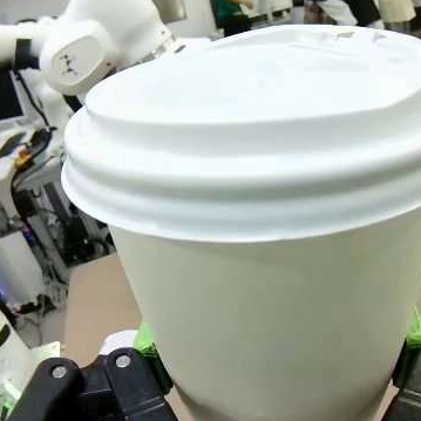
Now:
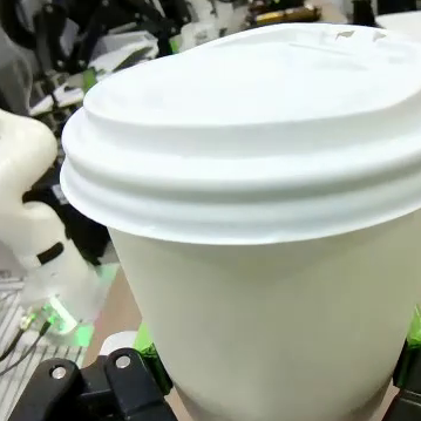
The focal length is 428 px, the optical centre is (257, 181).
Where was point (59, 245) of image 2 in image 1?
[6, 328]
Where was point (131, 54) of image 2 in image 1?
[7, 141]
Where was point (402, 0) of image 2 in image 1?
hidden
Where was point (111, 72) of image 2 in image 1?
out of view
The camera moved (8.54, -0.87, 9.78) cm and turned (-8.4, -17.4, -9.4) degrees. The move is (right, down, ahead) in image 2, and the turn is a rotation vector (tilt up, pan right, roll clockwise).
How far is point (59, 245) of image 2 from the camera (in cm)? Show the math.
Match in image 1: (6, 328)
Lens distortion: too large to triangulate
Depth ≈ 73.1 cm
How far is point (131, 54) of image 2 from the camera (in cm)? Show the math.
Match in image 1: (7, 141)
Lens distortion: too large to triangulate
Depth ≈ 271.7 cm
